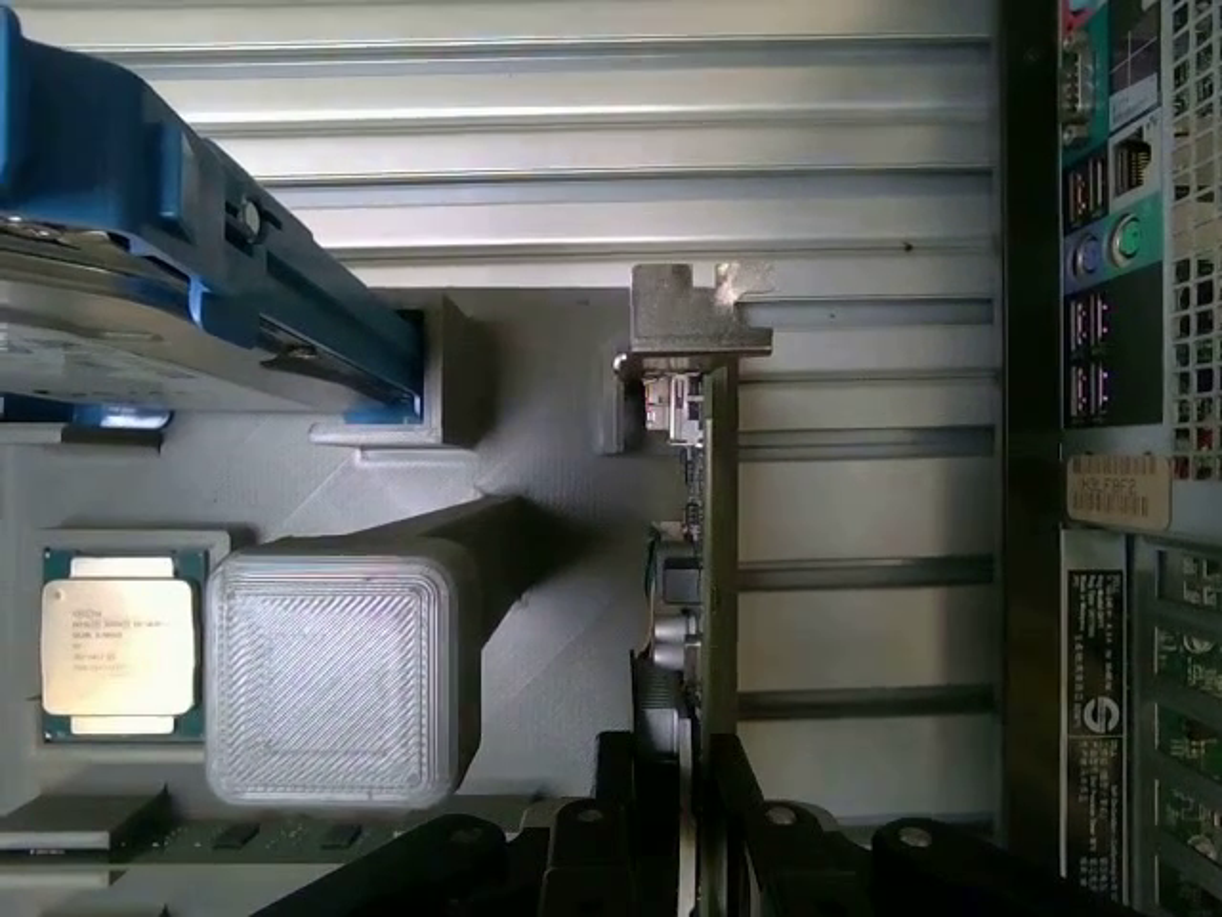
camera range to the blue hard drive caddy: 8.8 cm
